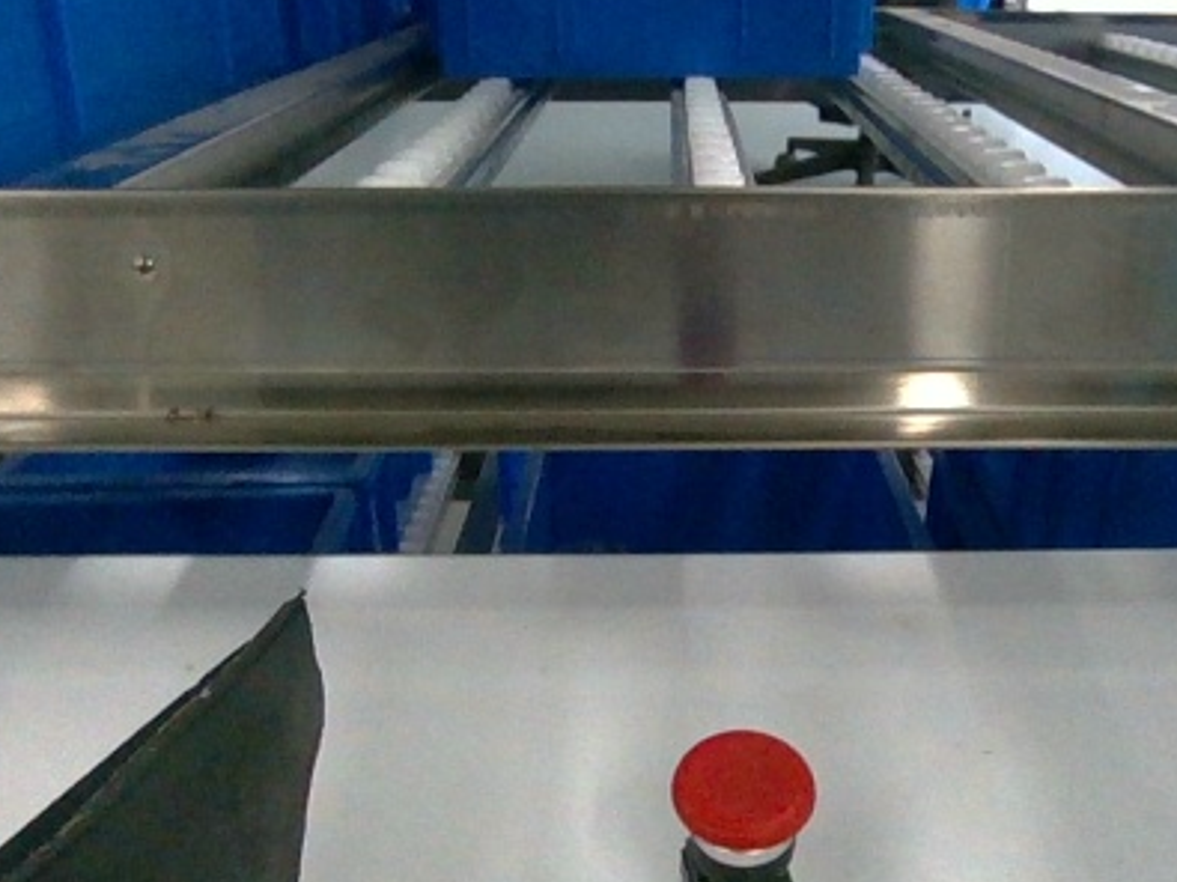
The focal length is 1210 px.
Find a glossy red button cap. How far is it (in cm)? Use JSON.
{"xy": [740, 785], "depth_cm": 31.7}
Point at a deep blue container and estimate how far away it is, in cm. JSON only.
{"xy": [767, 484], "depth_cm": 120.9}
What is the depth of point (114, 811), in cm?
7.5
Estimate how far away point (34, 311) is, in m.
0.412
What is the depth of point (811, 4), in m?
0.881
